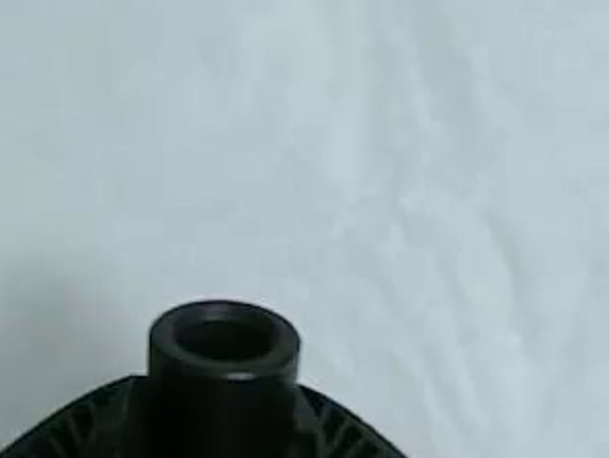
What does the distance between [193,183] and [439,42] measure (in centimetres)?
5.5

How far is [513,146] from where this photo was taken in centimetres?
17.9

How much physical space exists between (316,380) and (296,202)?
0.034 metres

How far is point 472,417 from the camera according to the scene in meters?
0.169

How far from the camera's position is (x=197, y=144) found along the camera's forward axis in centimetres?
17.9

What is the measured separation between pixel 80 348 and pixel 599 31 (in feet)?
0.378

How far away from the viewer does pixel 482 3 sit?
184mm

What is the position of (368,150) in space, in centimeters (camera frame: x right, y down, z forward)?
(1.2, -1.5, 17.8)

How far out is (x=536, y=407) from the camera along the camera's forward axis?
0.556 ft

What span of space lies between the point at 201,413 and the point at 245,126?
76 mm

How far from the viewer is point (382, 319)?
172 millimetres

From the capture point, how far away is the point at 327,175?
17.7 cm

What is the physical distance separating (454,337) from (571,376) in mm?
22

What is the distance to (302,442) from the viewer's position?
12.3cm

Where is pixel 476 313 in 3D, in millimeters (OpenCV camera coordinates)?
(32, 16, 173)

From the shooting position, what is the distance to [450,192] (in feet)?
0.581

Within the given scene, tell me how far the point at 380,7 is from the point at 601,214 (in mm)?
58

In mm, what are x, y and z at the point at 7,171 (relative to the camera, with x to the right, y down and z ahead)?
(-58, -11, 177)
